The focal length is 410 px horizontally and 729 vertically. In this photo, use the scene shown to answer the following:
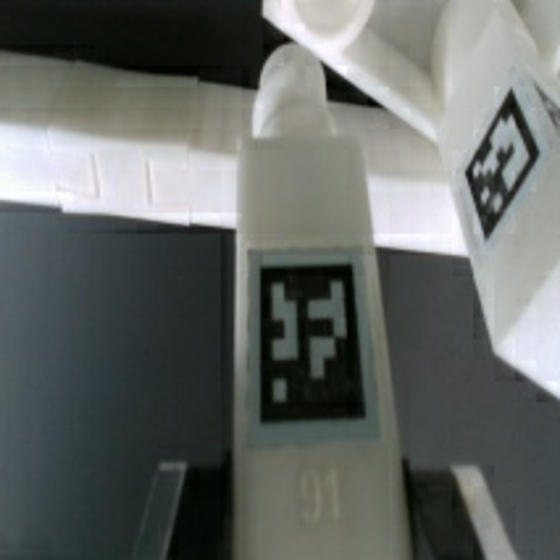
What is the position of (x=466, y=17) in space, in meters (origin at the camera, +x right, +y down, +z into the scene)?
(0.069, -0.055, 0.153)

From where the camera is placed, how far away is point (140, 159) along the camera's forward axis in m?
0.158

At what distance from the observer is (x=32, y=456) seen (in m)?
0.285

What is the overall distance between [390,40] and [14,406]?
252mm

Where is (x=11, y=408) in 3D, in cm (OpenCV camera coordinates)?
(-16.8, 4.5, 26.5)

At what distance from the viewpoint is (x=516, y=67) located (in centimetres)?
12.5

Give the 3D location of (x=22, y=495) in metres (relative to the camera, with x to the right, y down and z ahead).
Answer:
(-0.185, 0.087, 0.303)

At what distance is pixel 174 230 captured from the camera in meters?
0.212

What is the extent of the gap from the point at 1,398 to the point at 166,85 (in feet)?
0.577

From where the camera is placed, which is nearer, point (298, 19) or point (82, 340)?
point (298, 19)

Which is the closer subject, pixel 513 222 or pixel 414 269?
pixel 513 222

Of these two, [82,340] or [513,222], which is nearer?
[513,222]

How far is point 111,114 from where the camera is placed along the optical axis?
6.37 inches

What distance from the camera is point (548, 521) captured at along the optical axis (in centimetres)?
32.4

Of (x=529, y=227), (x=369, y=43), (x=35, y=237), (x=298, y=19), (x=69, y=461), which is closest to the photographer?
(x=529, y=227)

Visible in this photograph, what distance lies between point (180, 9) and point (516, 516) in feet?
1.037

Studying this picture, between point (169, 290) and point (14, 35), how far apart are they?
9.5 centimetres

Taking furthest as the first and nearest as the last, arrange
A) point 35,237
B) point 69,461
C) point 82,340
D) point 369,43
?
1. point 69,461
2. point 82,340
3. point 35,237
4. point 369,43

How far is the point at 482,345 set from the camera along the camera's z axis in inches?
9.67

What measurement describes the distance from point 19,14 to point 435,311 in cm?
21.5

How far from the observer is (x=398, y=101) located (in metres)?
0.151

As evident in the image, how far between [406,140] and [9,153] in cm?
15.5

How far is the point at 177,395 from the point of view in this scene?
10.28 inches
